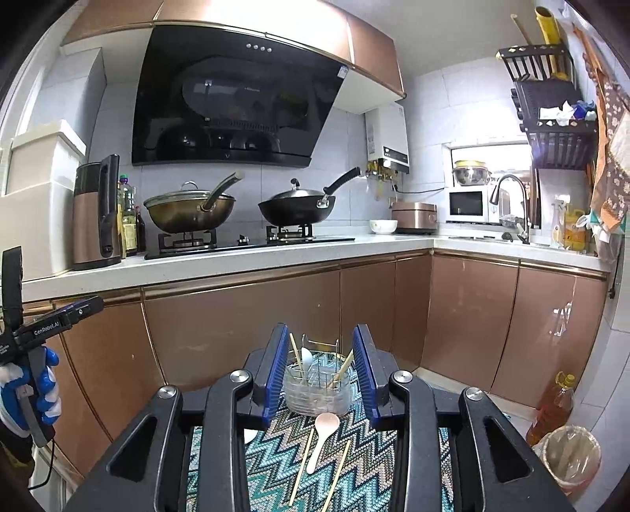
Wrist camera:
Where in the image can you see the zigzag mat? [354, 445]
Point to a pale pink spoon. [325, 433]
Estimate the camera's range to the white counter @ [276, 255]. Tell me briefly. I'd estimate 61.4 cm.
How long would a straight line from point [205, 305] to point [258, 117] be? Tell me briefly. Just about 74.6 cm.
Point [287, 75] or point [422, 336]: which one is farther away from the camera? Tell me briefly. I think point [422, 336].
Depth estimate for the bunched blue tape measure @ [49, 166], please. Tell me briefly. I can't tell, because I don't see any bunched blue tape measure.
